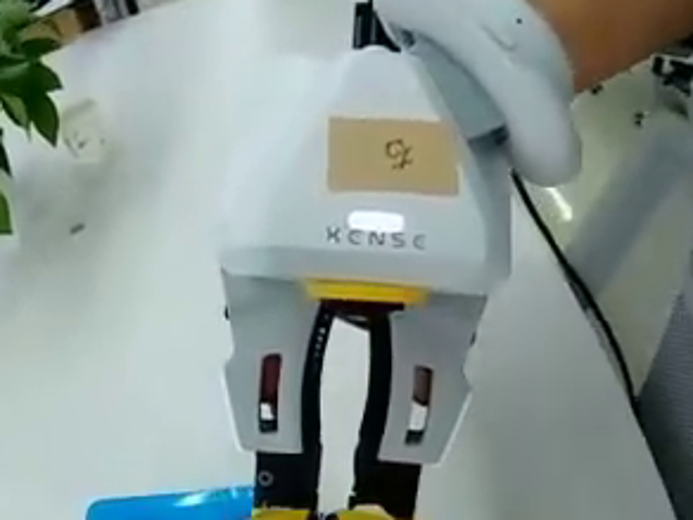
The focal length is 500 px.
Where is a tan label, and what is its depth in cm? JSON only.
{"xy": [373, 153], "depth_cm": 9.3}
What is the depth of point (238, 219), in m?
0.10
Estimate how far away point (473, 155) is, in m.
0.10
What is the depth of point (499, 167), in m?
0.11
